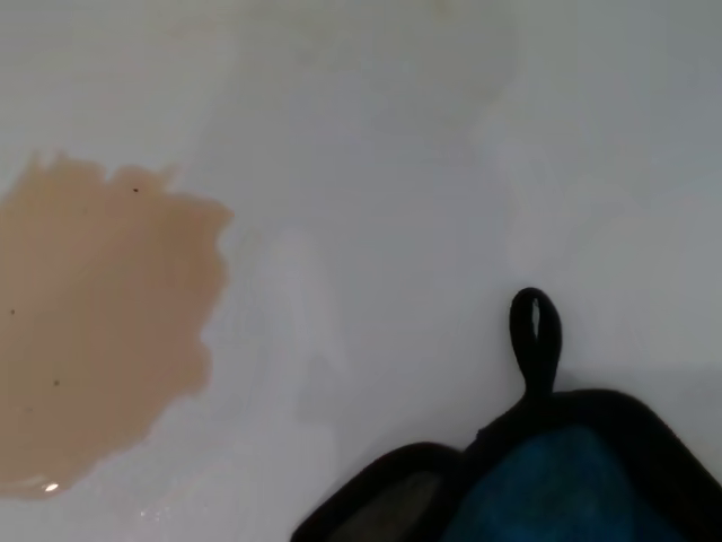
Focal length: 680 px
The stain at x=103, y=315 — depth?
9.1 in
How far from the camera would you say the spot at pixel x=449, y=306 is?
9.1 in
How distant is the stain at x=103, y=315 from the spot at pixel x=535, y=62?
7.0 in
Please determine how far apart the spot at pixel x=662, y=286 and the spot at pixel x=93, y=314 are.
7.6 in
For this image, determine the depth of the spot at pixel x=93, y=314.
9.1 in
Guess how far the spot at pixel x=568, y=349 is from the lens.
9.0 in
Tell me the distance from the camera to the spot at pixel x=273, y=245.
9.2 in
